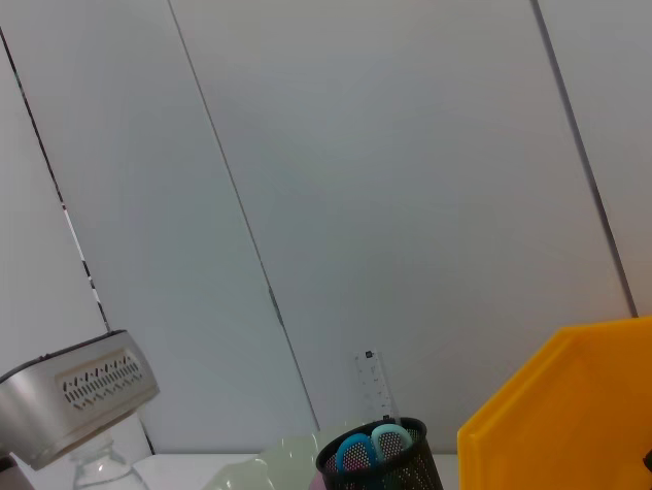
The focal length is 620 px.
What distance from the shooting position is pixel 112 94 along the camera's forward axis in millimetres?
859

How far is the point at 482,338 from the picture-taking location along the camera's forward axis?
1.911 ft

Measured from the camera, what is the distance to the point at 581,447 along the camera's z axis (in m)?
0.457

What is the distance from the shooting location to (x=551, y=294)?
53.0cm

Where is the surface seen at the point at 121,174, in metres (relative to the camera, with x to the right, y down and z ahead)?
(-0.291, -0.100, 0.895)

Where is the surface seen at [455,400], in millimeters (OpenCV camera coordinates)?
(129, 155, 621)

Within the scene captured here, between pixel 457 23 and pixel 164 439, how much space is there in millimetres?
793

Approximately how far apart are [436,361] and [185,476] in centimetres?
44.5

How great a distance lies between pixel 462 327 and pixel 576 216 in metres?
0.154

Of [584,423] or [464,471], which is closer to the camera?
[464,471]

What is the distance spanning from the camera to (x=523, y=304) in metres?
0.548

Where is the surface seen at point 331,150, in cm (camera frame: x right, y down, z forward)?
(0.5, -9.7, 63.9)

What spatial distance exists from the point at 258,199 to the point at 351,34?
226 millimetres

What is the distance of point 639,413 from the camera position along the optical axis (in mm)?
477

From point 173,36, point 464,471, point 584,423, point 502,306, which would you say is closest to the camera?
point 464,471

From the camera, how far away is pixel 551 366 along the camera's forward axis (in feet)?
1.499

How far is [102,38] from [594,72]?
64.0cm

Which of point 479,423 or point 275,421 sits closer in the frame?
point 479,423

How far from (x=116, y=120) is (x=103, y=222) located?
17.2 cm

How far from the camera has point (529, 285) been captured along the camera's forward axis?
0.540m

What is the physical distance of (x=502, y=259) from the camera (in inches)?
21.65

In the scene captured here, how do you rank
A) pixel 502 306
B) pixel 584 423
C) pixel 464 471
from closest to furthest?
pixel 464 471
pixel 584 423
pixel 502 306
